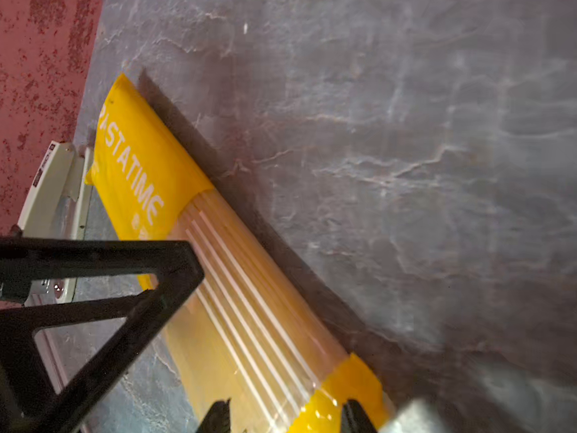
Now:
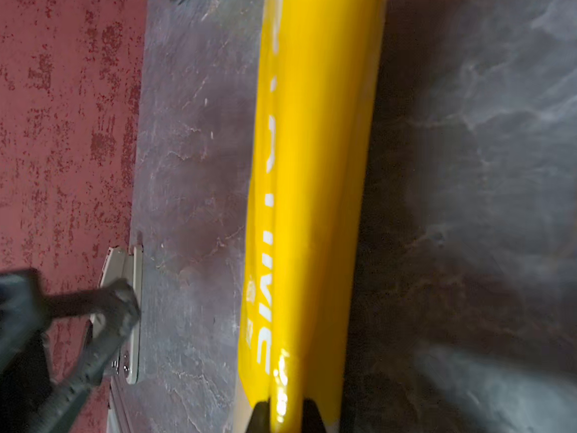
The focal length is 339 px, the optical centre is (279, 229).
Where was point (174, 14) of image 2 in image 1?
out of view
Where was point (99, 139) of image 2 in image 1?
out of view
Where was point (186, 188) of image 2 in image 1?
[187, 89]
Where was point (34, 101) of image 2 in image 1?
out of view
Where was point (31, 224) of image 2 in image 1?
out of view
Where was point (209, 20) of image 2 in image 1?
out of view
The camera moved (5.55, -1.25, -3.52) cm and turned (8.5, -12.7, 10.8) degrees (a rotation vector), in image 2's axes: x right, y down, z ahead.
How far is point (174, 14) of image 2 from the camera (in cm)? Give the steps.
In image 1: out of view, so can't triangulate
Depth by eye ≈ 32.3 cm
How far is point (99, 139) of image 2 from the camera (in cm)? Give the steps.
In image 1: out of view, so can't triangulate
Depth by eye ≈ 47.7 cm
